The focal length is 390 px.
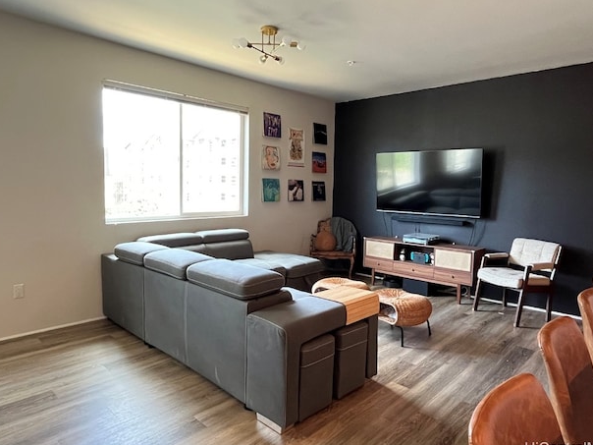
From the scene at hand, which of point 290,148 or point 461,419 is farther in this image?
point 290,148

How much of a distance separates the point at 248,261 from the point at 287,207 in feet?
4.68

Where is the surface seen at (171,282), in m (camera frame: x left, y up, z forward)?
(0.86, -0.41, 2.71)

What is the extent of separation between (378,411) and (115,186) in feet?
9.98

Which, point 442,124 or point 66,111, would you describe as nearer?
point 66,111

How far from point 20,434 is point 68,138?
232 cm

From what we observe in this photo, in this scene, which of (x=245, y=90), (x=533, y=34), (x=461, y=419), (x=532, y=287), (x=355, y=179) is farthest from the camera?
(x=355, y=179)

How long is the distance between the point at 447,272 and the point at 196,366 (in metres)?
3.10

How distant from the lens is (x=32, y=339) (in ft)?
10.5

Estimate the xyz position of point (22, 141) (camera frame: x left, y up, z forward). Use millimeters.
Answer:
(2187, 643, 3125)

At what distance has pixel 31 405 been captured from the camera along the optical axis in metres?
2.29

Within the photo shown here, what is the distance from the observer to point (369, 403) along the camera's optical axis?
2.36m

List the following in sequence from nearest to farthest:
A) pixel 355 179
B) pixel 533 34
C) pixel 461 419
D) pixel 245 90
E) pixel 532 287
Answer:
pixel 461 419, pixel 533 34, pixel 532 287, pixel 245 90, pixel 355 179

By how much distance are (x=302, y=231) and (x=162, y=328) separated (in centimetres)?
305

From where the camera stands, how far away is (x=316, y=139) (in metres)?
5.69

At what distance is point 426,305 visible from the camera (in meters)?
3.22

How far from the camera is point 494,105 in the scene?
4432 millimetres

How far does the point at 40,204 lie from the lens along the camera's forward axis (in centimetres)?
325

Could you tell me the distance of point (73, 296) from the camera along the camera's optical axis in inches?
138

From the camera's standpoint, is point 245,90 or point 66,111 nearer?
point 66,111

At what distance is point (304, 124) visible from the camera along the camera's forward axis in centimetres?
548

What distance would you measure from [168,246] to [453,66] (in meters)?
3.40

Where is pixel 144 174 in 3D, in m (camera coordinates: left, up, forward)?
(1.55, 0.49, 3.99)
